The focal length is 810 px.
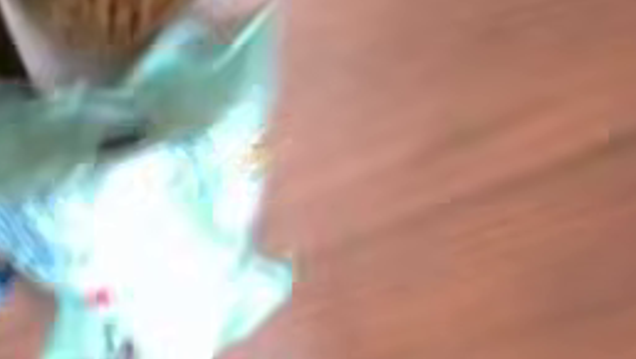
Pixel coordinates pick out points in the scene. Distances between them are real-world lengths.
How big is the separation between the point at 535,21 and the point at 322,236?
88 millimetres

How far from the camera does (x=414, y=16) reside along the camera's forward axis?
0.703ft

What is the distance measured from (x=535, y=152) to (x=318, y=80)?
0.261 feet

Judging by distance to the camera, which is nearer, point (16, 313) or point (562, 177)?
point (16, 313)

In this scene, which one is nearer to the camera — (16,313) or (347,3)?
(347,3)

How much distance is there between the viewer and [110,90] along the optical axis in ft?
0.549

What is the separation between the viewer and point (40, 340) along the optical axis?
10.16 inches

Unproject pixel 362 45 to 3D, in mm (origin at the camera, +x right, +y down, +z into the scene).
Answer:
(11, -35, 216)

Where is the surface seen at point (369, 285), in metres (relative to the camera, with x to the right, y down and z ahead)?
(0.016, 0.036, 0.284)

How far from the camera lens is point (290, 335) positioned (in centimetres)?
29.3

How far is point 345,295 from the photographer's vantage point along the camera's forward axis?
285 mm

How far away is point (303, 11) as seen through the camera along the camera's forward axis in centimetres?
20.3

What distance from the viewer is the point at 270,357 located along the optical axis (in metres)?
0.298

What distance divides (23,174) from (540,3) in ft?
0.459

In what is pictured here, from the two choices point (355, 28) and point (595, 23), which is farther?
point (595, 23)

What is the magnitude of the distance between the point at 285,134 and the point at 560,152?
0.089 metres

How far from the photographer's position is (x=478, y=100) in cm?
24.1

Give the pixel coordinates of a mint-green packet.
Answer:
(147,211)
